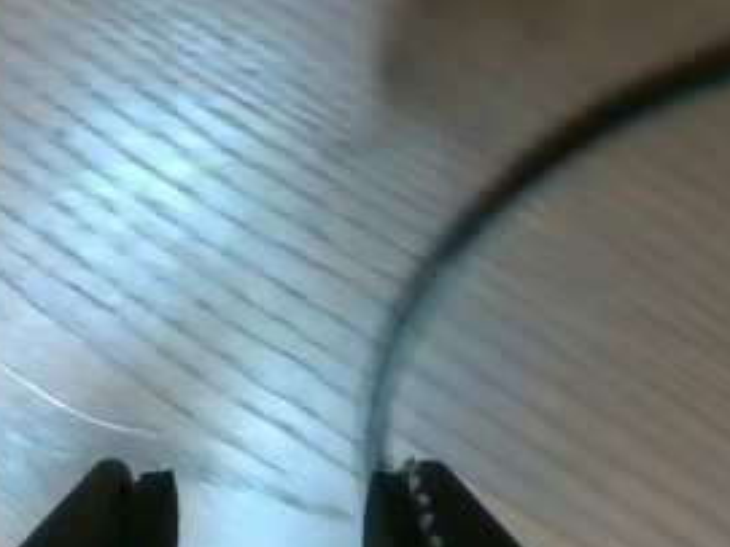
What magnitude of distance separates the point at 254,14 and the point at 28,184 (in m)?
0.058

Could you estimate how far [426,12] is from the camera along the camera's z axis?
0.495 feet

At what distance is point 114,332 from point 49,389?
2.2 centimetres

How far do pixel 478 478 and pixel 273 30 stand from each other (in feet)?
0.337

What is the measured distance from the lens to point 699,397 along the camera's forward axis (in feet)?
0.595

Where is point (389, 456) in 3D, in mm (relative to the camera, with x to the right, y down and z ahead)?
(4, 39, 191)

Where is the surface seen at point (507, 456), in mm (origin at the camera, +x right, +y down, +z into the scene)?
(29, 38, 190)

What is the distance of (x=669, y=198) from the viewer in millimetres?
164

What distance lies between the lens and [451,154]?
16.2 cm

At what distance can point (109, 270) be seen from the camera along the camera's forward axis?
175 mm

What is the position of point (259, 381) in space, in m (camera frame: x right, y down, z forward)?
(-0.022, 0.022, 0.185)

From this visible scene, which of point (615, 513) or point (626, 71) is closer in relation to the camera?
point (626, 71)

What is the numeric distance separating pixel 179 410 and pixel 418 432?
0.168ft

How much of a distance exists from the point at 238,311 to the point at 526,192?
0.061 meters

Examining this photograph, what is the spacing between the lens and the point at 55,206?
0.557 feet

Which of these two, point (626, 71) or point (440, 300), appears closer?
point (626, 71)

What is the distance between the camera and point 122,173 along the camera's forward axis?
0.166 metres

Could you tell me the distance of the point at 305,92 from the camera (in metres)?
0.158

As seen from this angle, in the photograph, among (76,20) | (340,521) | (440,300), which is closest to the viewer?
(76,20)

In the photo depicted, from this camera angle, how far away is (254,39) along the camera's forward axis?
15.4 cm

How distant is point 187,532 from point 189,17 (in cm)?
11.8

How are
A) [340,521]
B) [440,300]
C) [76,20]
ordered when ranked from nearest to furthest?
[76,20] < [440,300] < [340,521]

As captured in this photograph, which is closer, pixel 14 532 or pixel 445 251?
pixel 445 251
